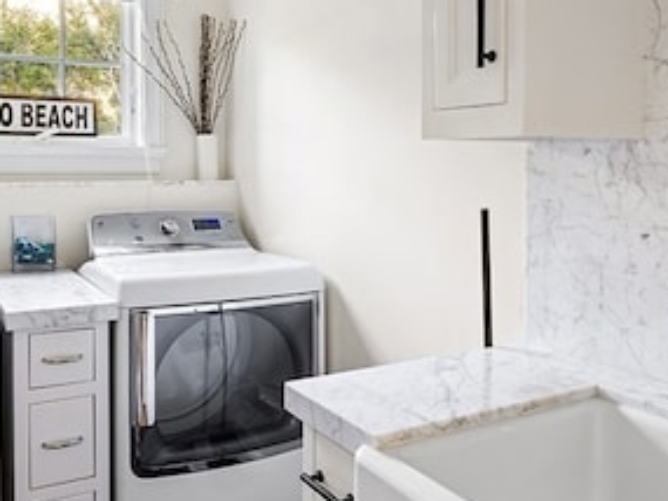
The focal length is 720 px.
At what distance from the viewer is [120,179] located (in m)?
2.93

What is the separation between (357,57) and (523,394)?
1.27 metres

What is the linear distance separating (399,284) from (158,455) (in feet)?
2.84

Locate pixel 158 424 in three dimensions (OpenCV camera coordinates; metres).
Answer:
(-0.52, 0.51, 2.14)

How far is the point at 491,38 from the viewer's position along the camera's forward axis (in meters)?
1.28

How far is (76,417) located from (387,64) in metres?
1.37

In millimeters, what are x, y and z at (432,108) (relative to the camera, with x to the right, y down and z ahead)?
(192, -284, 1428)

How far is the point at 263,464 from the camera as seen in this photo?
2.32 meters

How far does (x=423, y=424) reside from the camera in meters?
1.18

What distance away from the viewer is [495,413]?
1250 mm

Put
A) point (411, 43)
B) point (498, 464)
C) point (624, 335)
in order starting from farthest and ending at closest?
point (411, 43) → point (624, 335) → point (498, 464)

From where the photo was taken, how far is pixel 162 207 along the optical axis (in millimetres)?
2918

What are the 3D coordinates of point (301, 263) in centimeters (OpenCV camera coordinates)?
(-12, 4, 244)

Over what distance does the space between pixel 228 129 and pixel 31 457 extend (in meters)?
1.62

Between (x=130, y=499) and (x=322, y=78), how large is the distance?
1.45 m

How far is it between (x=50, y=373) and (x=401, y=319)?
101 centimetres

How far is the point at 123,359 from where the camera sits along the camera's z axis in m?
2.11

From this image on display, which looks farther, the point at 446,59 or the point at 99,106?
the point at 99,106

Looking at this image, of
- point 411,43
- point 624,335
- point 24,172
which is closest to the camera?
point 624,335

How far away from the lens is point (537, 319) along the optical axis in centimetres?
166

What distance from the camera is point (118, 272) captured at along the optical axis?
7.44 feet

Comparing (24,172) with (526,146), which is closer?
(526,146)
